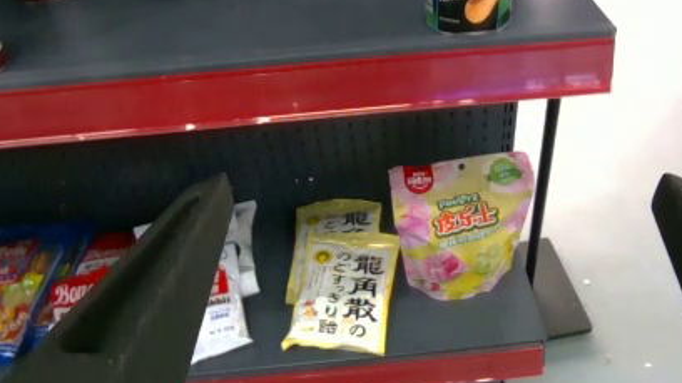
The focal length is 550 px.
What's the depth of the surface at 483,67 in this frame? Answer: Maybe 39.2 centimeters.
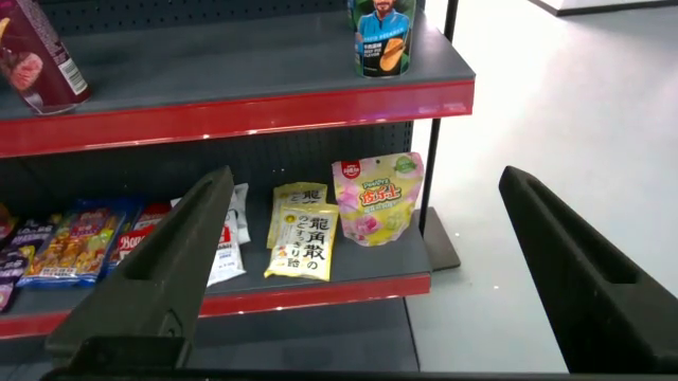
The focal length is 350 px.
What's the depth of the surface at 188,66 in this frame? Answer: Maybe 46.9 centimeters.
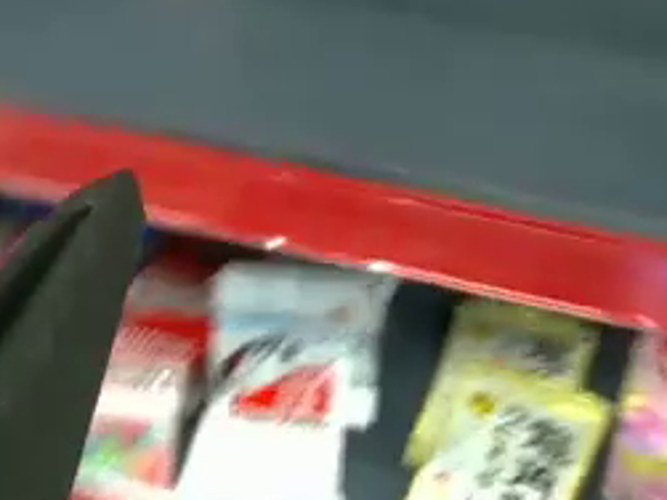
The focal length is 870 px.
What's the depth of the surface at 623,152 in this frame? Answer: Maybe 39.5 centimeters.
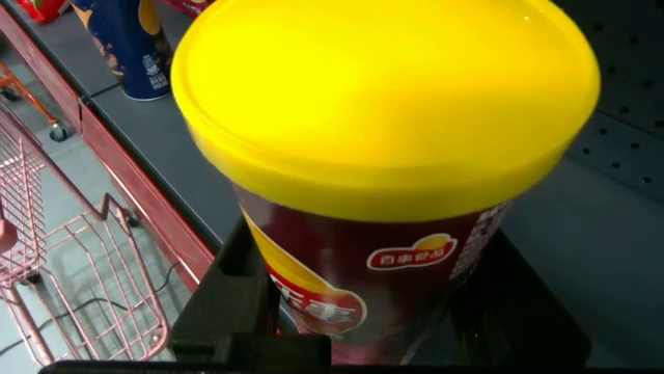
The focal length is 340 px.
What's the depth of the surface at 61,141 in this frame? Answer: Maybe 161.0 centimeters.
